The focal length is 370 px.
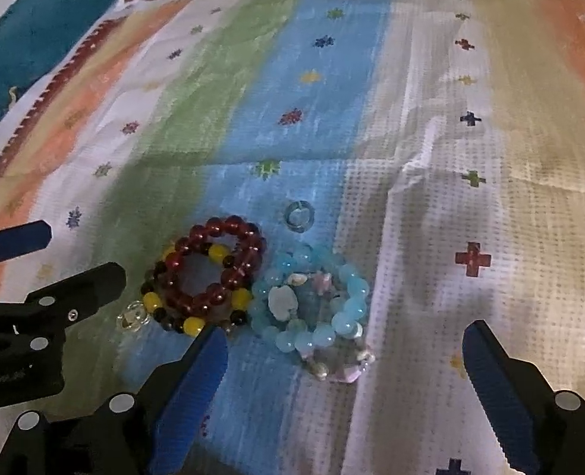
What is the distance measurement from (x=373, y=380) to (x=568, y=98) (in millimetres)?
273

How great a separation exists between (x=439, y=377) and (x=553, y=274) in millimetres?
88

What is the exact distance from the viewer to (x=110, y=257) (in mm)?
266

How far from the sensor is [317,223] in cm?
22.8

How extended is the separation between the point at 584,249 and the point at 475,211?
0.073 m

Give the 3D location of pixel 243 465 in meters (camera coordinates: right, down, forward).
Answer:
(-0.031, 0.120, 0.167)

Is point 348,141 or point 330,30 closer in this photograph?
point 348,141

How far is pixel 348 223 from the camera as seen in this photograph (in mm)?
220

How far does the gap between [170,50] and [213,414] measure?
42.5cm

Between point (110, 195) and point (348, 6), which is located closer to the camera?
point (110, 195)

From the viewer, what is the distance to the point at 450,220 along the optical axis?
19.9 centimetres

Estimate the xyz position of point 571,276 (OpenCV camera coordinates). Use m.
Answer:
(0.155, 0.023, 0.161)

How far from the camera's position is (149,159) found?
31.3cm

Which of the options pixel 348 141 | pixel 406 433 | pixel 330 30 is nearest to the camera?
pixel 406 433

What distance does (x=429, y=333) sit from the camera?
173mm

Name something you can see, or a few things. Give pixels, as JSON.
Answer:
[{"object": "black-and-yellow bead bracelet", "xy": [150, 301]}, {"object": "teal cloth", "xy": [25, 26]}, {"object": "light blue bead bracelet", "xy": [352, 306]}, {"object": "small translucent ring", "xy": [289, 217]}, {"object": "dark red bead bracelet", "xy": [245, 229]}, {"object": "pale bead bracelet", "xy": [340, 365]}]

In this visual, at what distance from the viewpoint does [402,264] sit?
0.197 meters

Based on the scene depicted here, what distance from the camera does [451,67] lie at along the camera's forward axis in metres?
0.272
